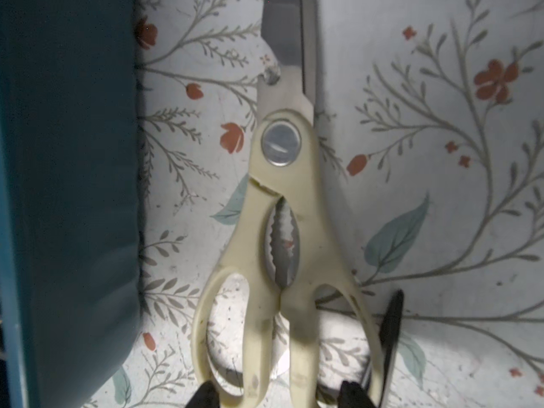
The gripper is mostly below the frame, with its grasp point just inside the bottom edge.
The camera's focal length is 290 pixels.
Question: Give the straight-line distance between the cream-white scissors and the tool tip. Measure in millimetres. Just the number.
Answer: 77

